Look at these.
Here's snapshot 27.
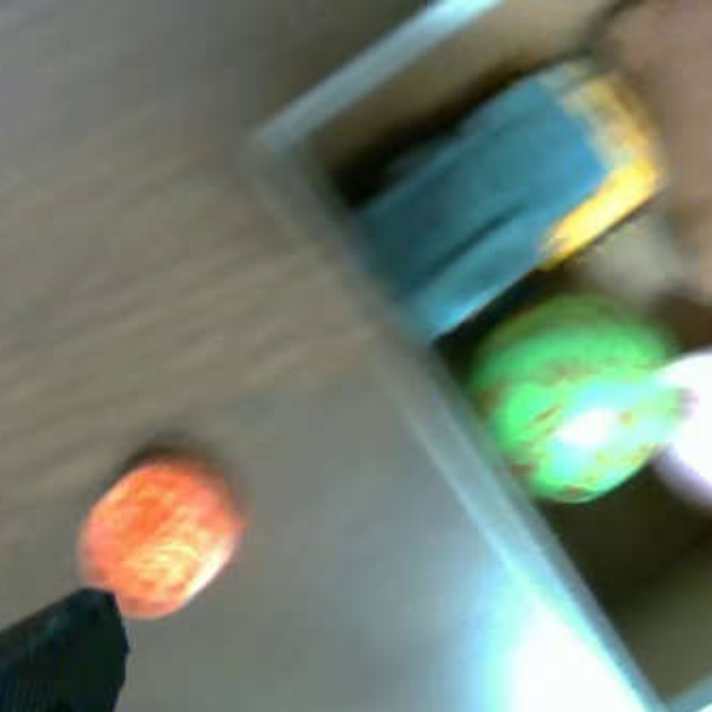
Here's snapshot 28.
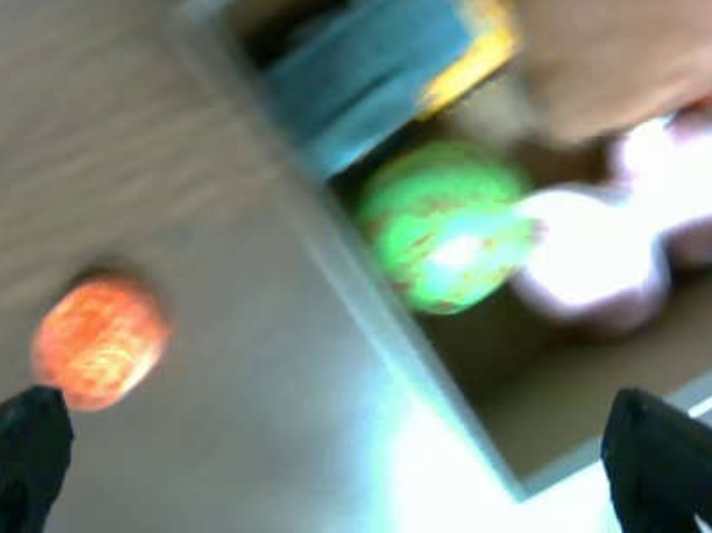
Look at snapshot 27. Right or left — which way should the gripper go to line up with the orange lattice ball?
left

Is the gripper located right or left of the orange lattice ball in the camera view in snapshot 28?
right

